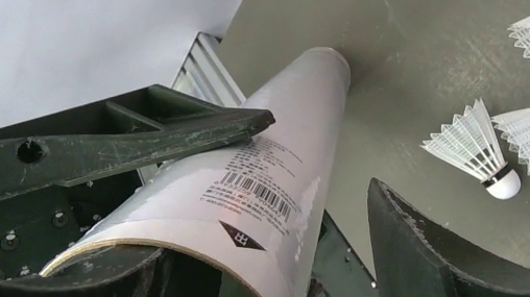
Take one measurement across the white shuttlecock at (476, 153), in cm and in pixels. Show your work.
Real span: about 7.7 cm
Edge pixels: (451, 123), (511, 196)
Apparent span = sqrt((511 - 451)^2 + (196 - 123)^2) = 94 px
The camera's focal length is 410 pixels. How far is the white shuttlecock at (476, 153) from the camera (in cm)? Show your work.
Depth = focal length * real span / apparent span = 410 * 7.7 / 94 = 33.6 cm
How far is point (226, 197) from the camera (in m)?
0.11
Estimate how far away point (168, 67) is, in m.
0.70
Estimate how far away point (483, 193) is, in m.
0.35
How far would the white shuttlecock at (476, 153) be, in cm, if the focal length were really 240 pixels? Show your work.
Depth = focal length * real span / apparent span = 240 * 7.7 / 94 = 19.7 cm
